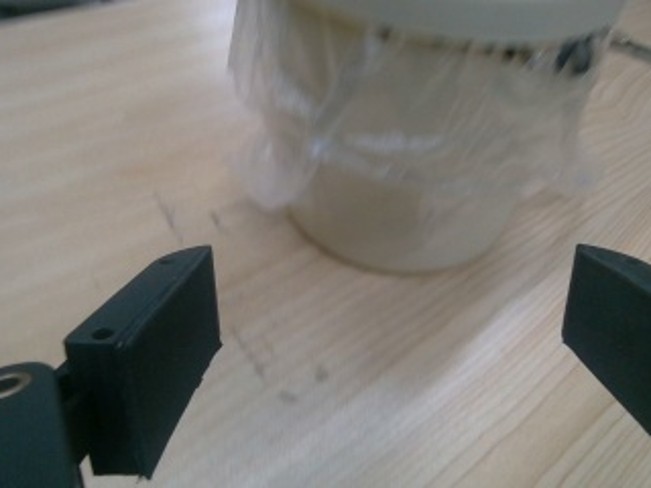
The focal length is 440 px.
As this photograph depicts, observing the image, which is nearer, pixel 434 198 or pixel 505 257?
pixel 434 198

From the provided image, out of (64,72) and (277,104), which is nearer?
(277,104)

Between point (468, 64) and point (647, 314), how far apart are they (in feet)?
0.28

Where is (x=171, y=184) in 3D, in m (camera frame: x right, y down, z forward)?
(-0.088, -0.035, 0.259)

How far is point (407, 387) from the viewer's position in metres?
0.18

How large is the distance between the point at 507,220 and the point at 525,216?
1.08 inches

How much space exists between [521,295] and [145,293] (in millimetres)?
186

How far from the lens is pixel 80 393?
66 millimetres

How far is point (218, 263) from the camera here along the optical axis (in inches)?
8.80

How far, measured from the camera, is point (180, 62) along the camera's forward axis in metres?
0.35

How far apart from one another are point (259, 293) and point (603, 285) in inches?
6.14

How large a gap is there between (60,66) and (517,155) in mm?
338

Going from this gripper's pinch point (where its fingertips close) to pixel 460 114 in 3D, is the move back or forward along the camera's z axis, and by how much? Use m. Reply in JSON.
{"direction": "forward", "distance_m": 0.028}

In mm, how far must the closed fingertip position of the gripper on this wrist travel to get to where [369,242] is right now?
93

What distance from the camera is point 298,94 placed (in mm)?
154

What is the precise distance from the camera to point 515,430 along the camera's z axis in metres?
0.17

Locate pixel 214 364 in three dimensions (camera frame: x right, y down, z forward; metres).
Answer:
(-0.047, 0.051, 0.190)

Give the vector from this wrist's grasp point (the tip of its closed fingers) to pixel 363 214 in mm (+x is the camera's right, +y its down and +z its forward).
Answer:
(1, -20, 76)

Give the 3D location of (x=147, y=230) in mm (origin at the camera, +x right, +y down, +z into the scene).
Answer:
(-93, -7, 236)

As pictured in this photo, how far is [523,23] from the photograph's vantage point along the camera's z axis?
0.12m

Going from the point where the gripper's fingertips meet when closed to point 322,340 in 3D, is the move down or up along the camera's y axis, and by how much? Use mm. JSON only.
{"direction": "down", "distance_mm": 35}

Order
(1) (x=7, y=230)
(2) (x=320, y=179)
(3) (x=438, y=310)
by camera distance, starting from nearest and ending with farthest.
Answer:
1. (2) (x=320, y=179)
2. (3) (x=438, y=310)
3. (1) (x=7, y=230)

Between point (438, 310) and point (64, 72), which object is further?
point (64, 72)

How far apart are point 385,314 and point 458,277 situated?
1.74 inches

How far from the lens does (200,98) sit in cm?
31.4

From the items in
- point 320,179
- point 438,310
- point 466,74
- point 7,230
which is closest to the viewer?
point 466,74

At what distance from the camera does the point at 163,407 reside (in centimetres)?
7.5
